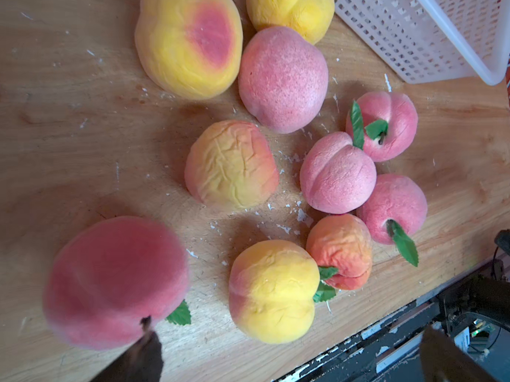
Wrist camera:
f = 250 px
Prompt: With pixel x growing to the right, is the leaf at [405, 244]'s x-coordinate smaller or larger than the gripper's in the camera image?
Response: Larger

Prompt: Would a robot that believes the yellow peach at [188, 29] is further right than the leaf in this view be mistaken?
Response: Yes

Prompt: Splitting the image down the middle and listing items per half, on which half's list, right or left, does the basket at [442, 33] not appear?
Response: Left

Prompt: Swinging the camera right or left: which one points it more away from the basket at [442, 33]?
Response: Left

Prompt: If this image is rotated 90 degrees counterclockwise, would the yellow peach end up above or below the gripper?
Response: Below

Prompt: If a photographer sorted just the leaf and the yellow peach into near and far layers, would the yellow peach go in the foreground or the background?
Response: The foreground

